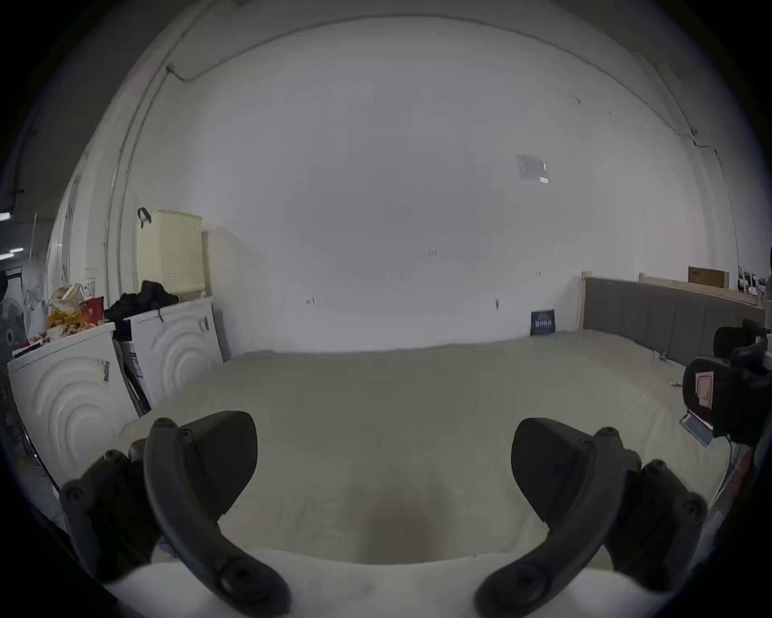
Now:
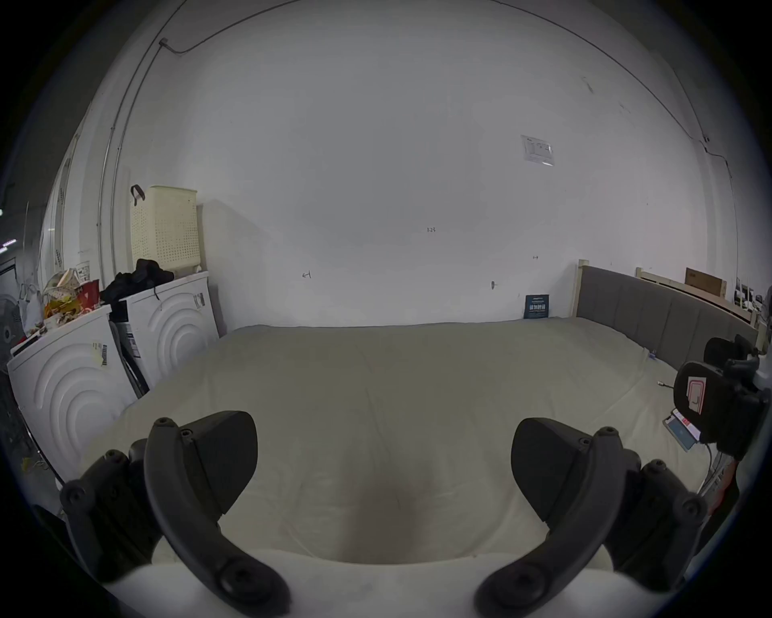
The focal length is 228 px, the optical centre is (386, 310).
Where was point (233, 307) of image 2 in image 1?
[237, 333]
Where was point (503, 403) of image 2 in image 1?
[512, 420]
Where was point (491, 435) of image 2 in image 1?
[502, 453]
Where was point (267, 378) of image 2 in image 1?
[270, 402]
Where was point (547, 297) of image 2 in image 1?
[552, 313]
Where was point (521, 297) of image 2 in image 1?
[526, 314]
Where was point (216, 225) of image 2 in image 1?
[221, 251]
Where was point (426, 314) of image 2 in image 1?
[431, 337]
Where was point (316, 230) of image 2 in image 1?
[319, 256]
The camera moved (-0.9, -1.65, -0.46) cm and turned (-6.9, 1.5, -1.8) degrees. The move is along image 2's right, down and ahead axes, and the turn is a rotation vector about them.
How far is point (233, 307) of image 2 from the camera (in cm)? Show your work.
Same point in image 1: (237, 333)
Lens distortion: too large to triangulate
Depth by eye ≈ 119.0 cm
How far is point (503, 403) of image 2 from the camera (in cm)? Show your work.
Same point in image 1: (512, 420)
Lens distortion: too large to triangulate
Depth by eye ≈ 50.8 cm
